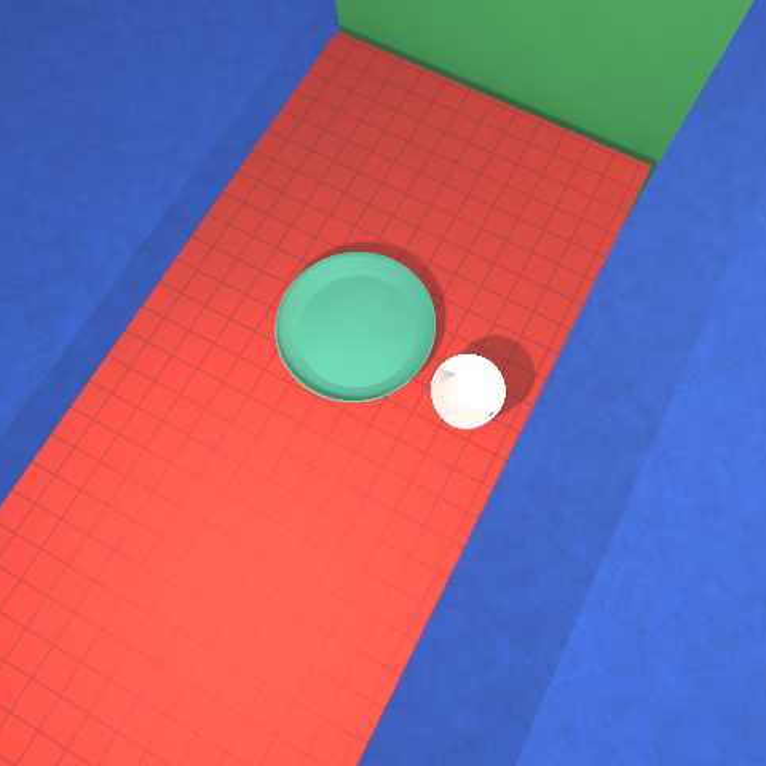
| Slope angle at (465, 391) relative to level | 0° |
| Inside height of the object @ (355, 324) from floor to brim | 2.4 cm |
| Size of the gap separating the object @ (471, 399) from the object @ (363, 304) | 2.9 cm |
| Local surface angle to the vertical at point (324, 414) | 90° |
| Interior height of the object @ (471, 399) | 5.6 cm |
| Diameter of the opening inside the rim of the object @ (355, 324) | 23.6 cm |
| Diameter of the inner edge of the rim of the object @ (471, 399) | 9.8 cm |
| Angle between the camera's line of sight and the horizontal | 74° |
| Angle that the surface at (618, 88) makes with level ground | 90° |
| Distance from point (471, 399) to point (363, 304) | 22.6 cm |
